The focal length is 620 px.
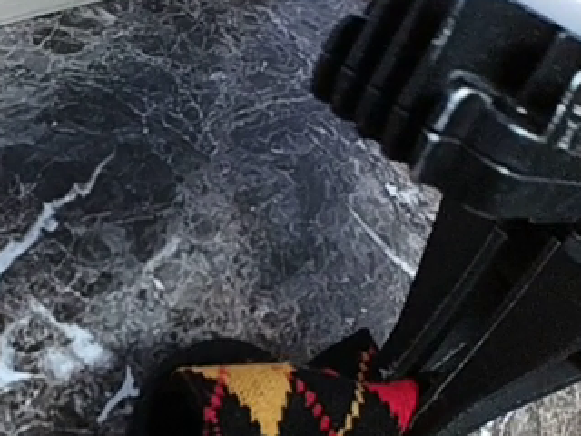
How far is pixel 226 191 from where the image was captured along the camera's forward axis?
0.216m

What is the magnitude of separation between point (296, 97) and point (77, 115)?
0.105 metres

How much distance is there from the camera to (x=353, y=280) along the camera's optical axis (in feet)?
0.740

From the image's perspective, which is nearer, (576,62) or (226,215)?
(576,62)

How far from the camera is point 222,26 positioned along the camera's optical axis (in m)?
0.273

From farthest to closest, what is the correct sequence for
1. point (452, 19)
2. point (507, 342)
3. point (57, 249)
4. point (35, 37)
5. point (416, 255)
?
point (416, 255) > point (35, 37) > point (57, 249) > point (507, 342) > point (452, 19)

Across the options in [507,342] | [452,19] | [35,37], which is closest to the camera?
[452,19]

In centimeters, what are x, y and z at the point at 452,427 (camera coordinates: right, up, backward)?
(4.1, -5.1, -14.6)

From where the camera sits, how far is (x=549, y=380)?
147mm

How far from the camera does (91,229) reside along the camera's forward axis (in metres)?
0.177

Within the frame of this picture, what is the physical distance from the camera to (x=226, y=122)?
237 millimetres

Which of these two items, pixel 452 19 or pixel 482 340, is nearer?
pixel 452 19

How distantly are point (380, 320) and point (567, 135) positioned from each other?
15.8cm

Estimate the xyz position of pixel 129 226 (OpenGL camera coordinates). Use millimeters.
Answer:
(-49, -3, -186)

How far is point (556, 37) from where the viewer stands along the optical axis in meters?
0.070

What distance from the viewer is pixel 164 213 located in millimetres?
196

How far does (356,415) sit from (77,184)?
109 millimetres

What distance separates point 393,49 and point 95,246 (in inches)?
5.04

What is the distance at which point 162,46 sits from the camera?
9.57 inches

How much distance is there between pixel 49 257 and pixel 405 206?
0.516 ft

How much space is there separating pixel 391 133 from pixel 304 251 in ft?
0.494

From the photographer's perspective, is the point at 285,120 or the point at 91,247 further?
the point at 285,120

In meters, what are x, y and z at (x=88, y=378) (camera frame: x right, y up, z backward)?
(-0.052, -0.042, -0.152)
